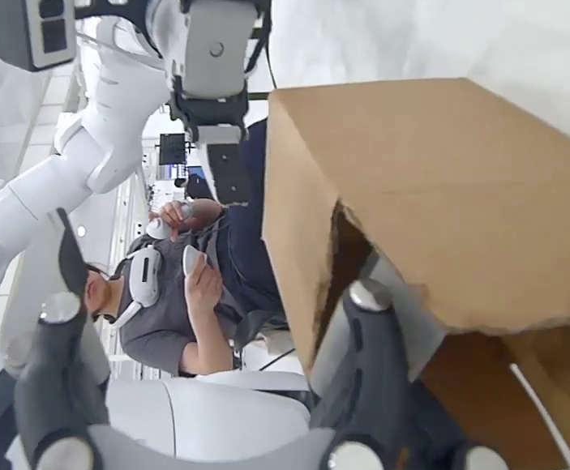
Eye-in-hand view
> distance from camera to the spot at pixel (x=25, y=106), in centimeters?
Approximately 538.5 cm
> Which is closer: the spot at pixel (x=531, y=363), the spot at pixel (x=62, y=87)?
The spot at pixel (x=531, y=363)
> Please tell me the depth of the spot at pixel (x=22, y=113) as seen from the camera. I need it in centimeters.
Approximately 534.4 cm
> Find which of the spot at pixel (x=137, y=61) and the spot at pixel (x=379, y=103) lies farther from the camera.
The spot at pixel (x=137, y=61)
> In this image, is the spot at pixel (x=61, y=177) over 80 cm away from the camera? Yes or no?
No
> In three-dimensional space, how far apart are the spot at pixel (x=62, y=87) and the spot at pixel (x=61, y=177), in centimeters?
Approximately 669.2 cm
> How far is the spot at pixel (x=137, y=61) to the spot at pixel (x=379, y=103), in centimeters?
Approximately 29.7 cm
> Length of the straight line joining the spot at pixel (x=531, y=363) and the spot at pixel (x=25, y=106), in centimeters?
Approximately 703.6 cm
